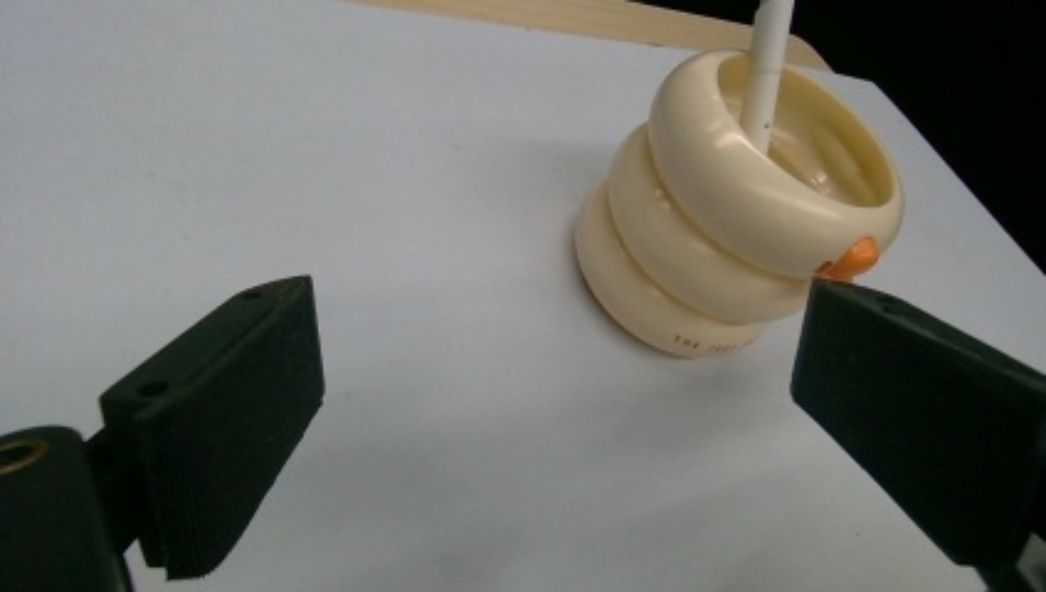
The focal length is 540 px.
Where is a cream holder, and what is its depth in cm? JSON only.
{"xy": [716, 220], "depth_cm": 18.0}
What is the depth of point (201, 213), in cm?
19.7
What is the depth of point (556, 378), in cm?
21.6
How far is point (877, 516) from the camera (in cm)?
23.9
